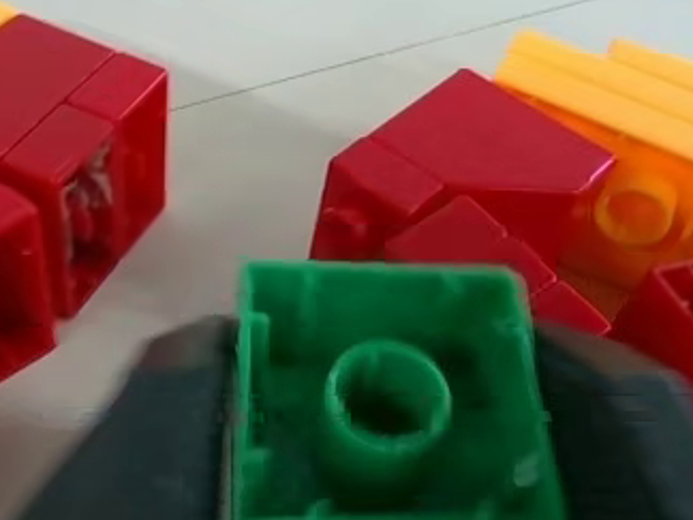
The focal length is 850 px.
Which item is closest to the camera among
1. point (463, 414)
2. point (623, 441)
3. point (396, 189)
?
point (623, 441)

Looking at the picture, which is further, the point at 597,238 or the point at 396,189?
the point at 597,238

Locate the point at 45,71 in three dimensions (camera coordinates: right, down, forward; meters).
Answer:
(-0.047, -0.029, 0.130)

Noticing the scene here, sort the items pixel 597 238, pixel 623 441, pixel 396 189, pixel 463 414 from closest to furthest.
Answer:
pixel 623 441 < pixel 463 414 < pixel 396 189 < pixel 597 238

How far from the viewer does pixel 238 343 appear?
0.091 m

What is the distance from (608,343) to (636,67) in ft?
0.268

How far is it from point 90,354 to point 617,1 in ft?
0.542

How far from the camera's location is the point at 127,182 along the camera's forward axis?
0.446ft

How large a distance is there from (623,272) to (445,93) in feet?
0.156

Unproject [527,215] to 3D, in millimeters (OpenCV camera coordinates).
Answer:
(28, -7, 132)

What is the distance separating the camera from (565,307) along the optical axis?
11.1cm

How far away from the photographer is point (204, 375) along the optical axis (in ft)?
0.267

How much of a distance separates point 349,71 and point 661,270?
8.6cm

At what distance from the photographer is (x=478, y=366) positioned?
100 millimetres

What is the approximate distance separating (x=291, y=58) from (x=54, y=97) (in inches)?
2.81

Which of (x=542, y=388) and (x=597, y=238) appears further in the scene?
(x=597, y=238)

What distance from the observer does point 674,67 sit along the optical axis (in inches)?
6.22

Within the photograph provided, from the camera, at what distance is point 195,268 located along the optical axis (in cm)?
14.5

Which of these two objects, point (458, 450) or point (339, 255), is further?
point (339, 255)

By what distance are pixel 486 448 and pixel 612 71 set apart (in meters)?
0.090

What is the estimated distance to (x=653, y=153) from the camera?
14.2 centimetres

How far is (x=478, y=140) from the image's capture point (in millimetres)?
135

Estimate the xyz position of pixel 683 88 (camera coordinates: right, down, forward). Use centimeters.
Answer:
(6.0, -3.1, 15.4)
